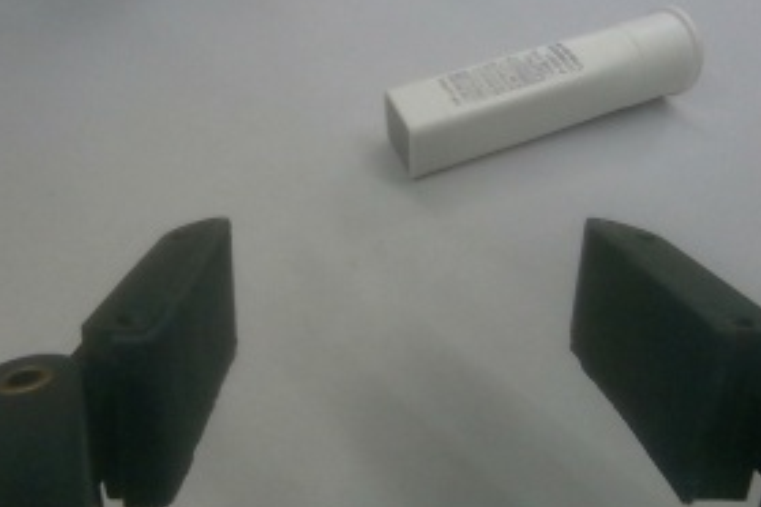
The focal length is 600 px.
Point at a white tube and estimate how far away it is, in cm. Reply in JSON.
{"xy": [484, 107], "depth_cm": 15.8}
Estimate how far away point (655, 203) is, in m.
0.16
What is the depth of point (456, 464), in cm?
12.0
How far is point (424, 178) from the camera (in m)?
0.17
